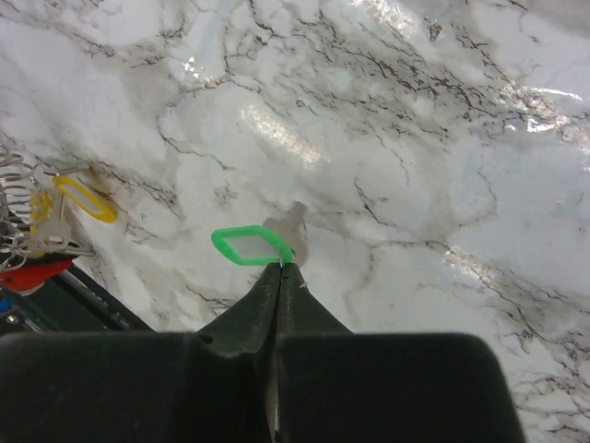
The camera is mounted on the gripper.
If the gripper were to line up with the green tag near (254, 245), would it shift left or right? Reply in plain English.
The side of the gripper that the green tag near (254, 245) is on is the left.

Is the separation between the yellow key tag near (93, 203) and the tool tip below 75 mm?
No

